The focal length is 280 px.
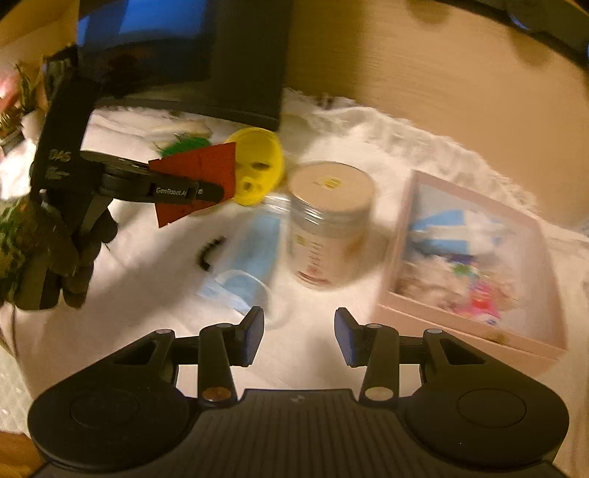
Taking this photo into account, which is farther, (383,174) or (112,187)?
(383,174)

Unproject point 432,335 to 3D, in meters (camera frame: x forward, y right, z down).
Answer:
(0.082, 0.048, 0.033)

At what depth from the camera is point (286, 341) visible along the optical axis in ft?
0.754

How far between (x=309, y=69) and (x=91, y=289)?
0.452 meters

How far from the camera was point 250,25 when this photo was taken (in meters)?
0.257

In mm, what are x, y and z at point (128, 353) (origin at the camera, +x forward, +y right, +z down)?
(68, -52, 35)

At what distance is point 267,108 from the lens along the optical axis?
32.3 cm

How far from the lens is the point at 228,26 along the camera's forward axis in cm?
26.8

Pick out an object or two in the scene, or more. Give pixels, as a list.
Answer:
- thin red packet (211, 164)

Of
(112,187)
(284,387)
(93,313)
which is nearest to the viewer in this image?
(112,187)

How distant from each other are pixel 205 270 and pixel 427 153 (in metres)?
0.313

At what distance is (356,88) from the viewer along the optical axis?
373mm

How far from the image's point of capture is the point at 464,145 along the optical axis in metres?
0.331

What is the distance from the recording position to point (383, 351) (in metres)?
0.075

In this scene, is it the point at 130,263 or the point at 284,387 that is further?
the point at 130,263

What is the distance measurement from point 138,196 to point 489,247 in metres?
0.327

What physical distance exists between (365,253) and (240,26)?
0.323 meters

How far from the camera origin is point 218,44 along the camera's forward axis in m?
0.293
